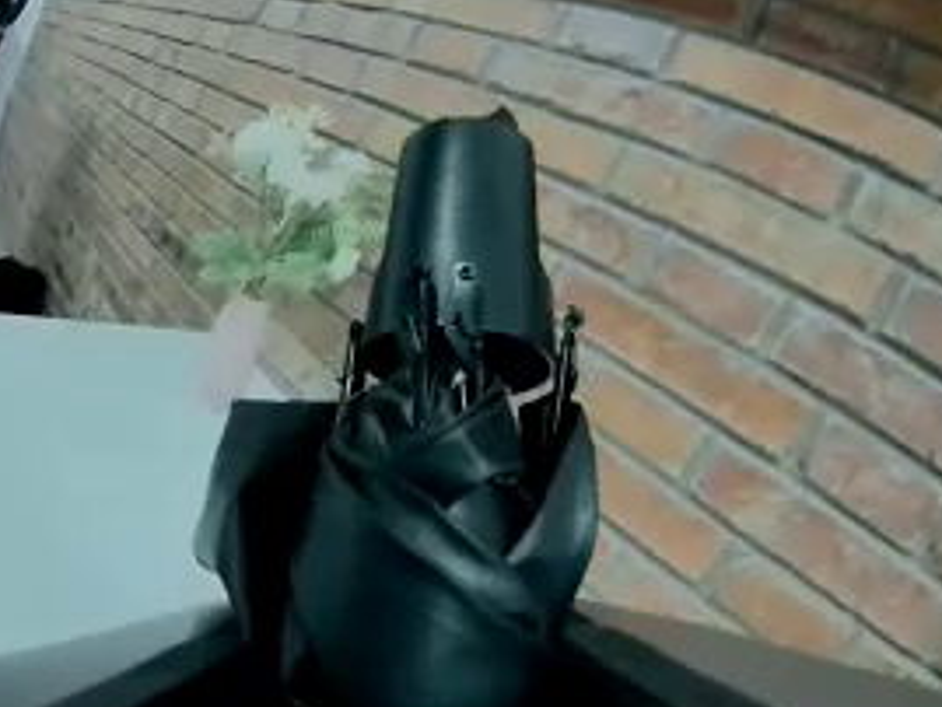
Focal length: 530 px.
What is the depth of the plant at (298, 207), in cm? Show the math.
True size ≈ 17.4 cm
Edge pixels: (263, 299), (325, 138)
Size in pixels = √((325 − 263)² + (299 − 138)²) = 173 px
Depth = focal length × true size / size in pixels = 530 × 17.4 / 173 = 53.3 cm
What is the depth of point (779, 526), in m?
0.342
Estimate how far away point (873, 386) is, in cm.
31.2
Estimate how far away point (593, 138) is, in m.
0.453
